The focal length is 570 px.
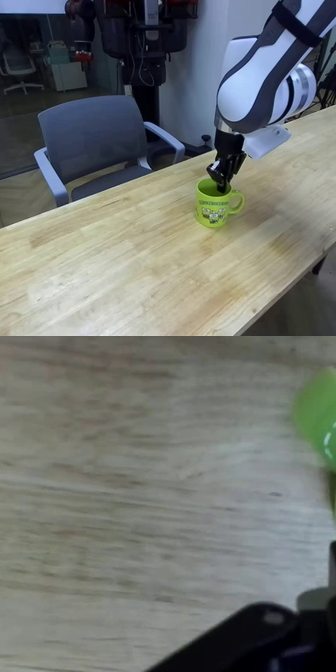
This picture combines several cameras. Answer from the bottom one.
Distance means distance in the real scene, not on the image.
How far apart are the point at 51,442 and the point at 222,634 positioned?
0.14m

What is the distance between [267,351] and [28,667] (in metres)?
0.18

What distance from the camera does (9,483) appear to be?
245mm

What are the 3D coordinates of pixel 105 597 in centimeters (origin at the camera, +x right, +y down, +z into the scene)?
(-2.7, 4.1, 25.9)

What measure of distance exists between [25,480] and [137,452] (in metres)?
0.05

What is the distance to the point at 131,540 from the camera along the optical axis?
24.6 centimetres

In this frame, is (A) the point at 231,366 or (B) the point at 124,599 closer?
(A) the point at 231,366

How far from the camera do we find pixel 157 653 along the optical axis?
0.27 m

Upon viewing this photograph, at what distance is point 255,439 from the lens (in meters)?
0.22

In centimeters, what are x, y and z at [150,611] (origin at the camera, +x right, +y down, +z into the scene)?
(-0.7, 4.8, 25.8)

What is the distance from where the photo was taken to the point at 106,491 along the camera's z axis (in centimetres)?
23.9

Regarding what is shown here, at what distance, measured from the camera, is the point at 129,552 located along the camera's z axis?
0.25 meters

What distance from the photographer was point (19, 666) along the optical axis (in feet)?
0.92

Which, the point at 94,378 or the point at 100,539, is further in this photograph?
the point at 100,539

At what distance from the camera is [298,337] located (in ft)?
0.67

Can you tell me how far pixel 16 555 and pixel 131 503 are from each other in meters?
0.06

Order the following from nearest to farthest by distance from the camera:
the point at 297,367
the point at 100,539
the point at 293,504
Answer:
1. the point at 297,367
2. the point at 293,504
3. the point at 100,539

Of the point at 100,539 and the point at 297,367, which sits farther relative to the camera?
the point at 100,539

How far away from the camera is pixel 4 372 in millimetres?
227

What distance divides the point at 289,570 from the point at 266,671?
0.427 ft

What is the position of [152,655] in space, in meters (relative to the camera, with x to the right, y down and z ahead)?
(-0.007, 0.070, 0.268)

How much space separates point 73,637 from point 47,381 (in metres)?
0.12

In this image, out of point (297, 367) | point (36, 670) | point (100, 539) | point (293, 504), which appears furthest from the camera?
point (36, 670)
